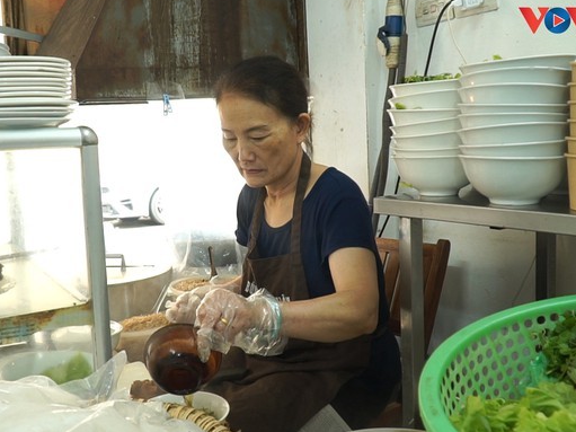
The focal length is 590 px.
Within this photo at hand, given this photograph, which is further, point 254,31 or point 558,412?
point 254,31

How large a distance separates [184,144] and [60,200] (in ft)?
5.52

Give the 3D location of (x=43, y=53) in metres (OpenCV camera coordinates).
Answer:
(-1.10, -0.73, 2.60)

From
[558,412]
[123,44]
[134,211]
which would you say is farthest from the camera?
[134,211]

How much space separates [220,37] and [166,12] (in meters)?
0.28

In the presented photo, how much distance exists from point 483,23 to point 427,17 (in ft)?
0.86

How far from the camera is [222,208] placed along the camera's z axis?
10.1 ft

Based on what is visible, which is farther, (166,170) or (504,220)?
(166,170)

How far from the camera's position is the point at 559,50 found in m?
1.94

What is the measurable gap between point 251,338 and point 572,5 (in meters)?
1.42

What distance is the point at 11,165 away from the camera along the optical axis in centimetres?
134

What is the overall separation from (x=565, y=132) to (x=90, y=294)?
1126mm

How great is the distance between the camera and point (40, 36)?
2551mm

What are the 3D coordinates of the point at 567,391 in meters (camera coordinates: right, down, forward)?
(0.40, 0.25, 0.88)

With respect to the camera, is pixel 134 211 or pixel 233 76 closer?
pixel 233 76

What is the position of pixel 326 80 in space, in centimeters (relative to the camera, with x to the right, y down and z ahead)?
(18, -65, 284)

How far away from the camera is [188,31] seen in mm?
2787

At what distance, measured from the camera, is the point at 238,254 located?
3.02 metres

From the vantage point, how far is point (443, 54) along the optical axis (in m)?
2.31

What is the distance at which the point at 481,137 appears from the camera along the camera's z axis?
1330 mm

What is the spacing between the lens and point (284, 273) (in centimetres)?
182

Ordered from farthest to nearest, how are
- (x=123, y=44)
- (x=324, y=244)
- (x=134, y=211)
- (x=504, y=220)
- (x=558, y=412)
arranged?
(x=134, y=211)
(x=123, y=44)
(x=324, y=244)
(x=504, y=220)
(x=558, y=412)

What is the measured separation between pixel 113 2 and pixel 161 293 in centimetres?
132
